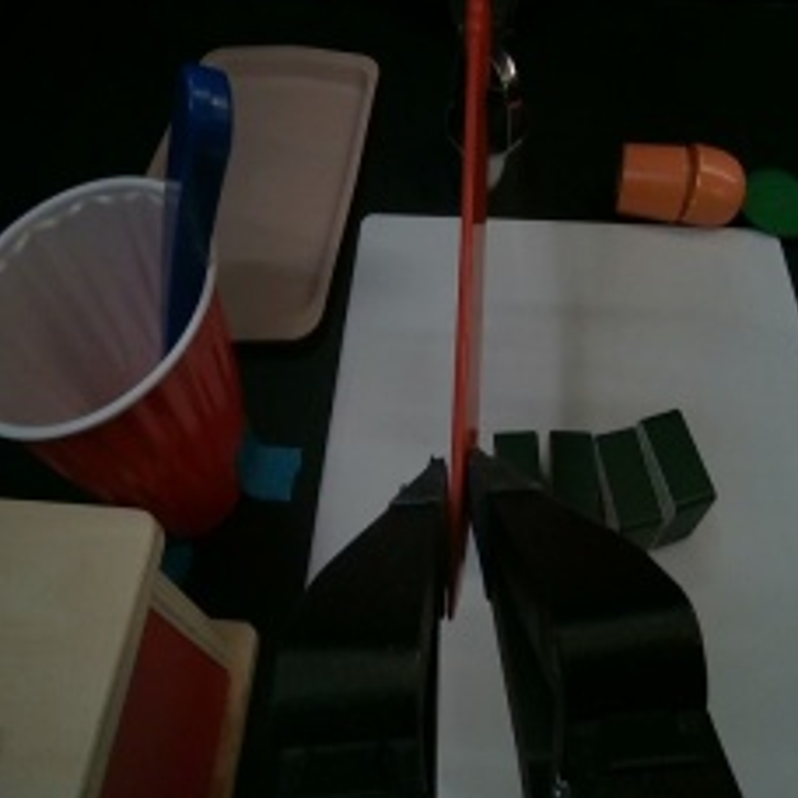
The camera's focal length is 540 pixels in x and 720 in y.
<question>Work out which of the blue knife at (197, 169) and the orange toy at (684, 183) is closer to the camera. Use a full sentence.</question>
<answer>The blue knife at (197, 169) and the orange toy at (684, 183) differ in depth, and the closer of them is the blue knife.</answer>
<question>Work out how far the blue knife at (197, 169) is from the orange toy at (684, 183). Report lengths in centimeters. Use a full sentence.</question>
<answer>From the blue knife at (197, 169) to the orange toy at (684, 183) it is 27.7 cm.</answer>
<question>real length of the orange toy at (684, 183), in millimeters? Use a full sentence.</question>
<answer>The longest measurement of the orange toy at (684, 183) is around 74 mm.</answer>
